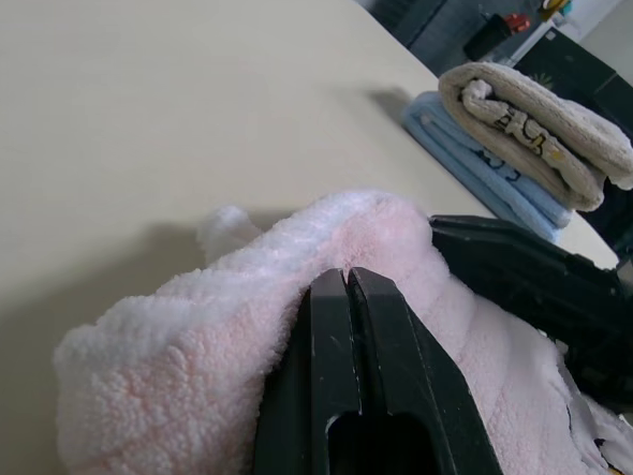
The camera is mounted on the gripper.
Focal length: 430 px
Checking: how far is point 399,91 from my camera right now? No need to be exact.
approx. 43 cm

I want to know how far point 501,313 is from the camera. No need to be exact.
approx. 15 cm

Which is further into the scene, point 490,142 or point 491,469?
point 490,142

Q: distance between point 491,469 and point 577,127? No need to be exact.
approx. 33 cm

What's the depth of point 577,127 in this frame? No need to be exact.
approx. 32 cm

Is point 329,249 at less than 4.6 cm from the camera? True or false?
false

